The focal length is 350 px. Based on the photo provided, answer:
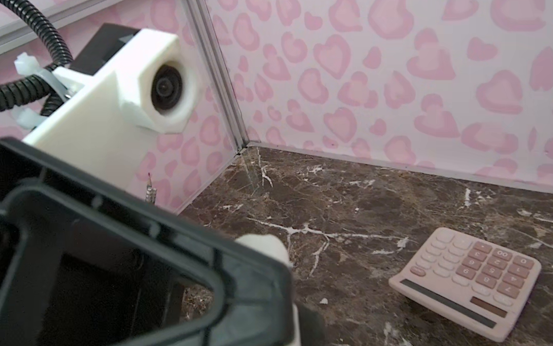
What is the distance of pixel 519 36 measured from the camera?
0.47m

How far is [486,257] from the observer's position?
1.462 feet

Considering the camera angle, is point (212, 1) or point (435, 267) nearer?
point (435, 267)

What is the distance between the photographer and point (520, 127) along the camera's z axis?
531 mm

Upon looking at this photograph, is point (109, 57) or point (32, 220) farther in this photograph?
point (109, 57)

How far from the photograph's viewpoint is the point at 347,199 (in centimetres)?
61.5

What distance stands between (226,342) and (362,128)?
65.7 centimetres

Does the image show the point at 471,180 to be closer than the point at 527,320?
No

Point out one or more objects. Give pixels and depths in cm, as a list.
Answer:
- pink calculator (466, 283): 41.6 cm

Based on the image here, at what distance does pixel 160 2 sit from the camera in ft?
2.26

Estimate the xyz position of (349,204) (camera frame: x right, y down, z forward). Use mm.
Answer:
(123, 52, 604)

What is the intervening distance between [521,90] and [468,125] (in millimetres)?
83

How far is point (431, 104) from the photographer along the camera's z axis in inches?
23.17

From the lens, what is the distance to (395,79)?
0.60 m

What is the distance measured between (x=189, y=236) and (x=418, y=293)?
38.5 cm

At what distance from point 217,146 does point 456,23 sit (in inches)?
22.00

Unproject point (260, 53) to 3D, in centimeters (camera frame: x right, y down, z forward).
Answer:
(-3.6, -23.5, 73.2)

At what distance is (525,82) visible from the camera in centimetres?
49.9
